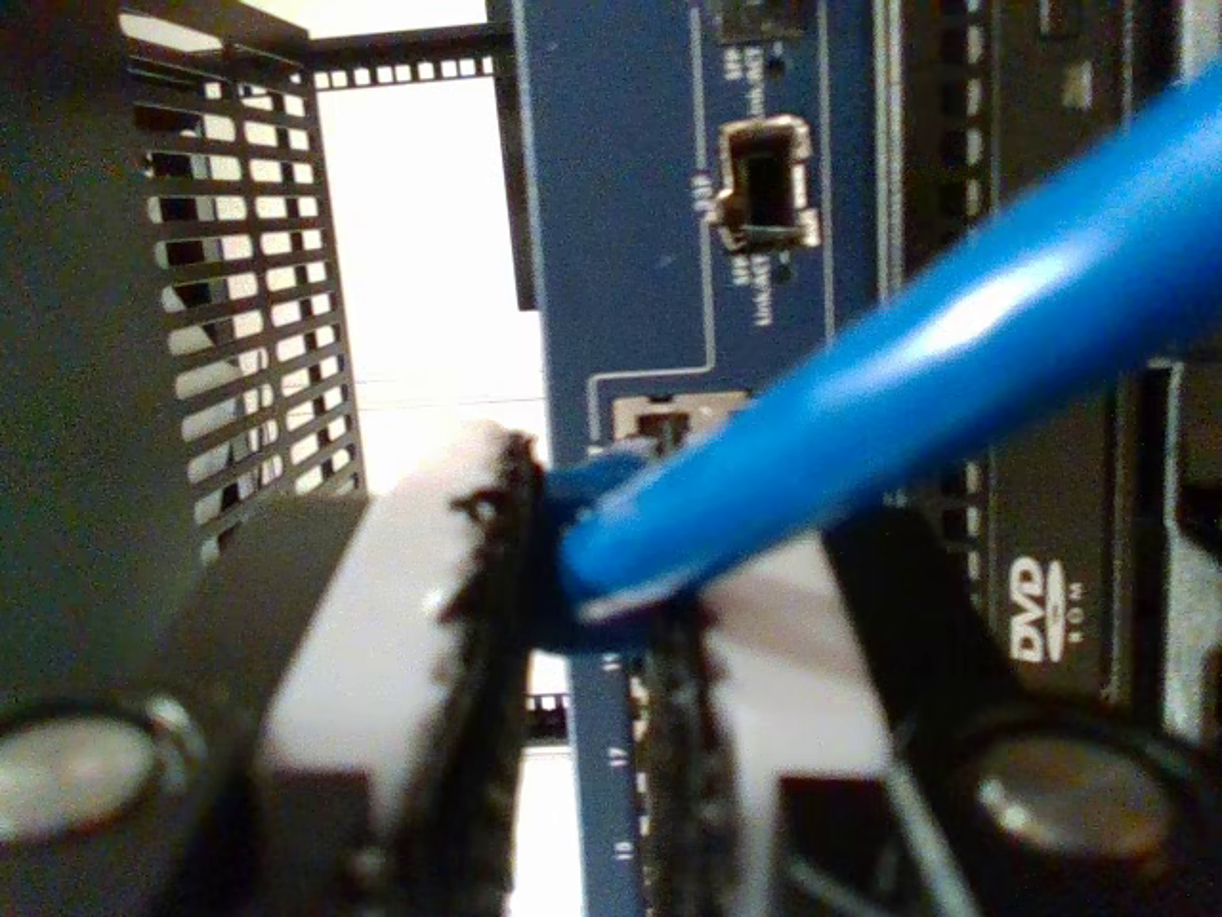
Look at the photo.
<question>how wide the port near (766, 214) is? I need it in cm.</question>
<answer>1.0 cm.</answer>
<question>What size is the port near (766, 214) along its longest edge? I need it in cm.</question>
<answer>1.6 cm.</answer>
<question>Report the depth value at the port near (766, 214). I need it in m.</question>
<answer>0.147 m.</answer>
